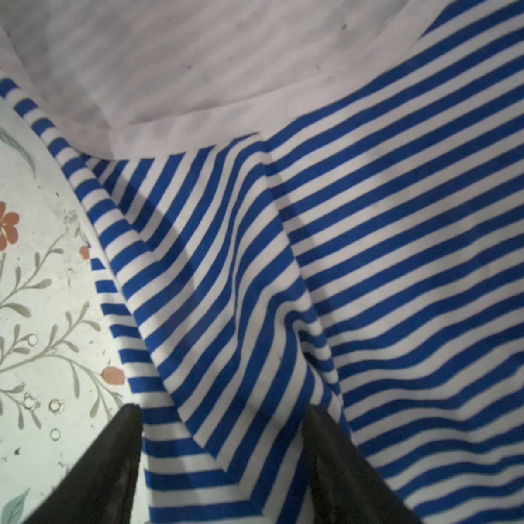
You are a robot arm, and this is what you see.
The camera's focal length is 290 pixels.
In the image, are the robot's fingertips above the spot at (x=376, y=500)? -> Yes.
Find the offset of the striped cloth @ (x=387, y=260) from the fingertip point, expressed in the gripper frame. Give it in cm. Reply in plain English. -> Approximately 6.3 cm right, 3.6 cm up and 3.9 cm forward.
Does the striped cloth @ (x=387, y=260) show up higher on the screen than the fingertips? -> Yes.
